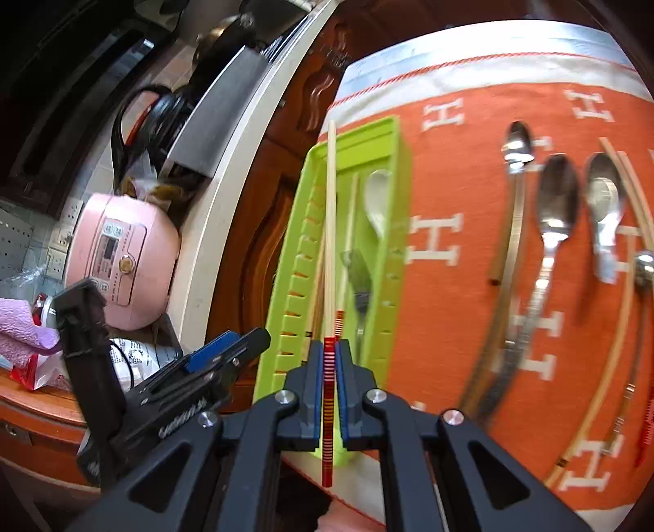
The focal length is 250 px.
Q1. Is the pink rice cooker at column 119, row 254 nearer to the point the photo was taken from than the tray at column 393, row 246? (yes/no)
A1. No.

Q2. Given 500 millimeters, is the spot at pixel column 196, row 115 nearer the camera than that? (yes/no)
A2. Yes.

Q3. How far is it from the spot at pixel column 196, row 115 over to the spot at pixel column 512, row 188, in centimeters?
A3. 45.7 centimeters.

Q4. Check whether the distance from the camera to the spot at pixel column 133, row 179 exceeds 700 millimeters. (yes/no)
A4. No.

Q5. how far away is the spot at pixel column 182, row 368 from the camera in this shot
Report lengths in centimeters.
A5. 18.8 centimeters.

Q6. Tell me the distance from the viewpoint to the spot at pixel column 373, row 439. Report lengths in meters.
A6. 0.066 meters.

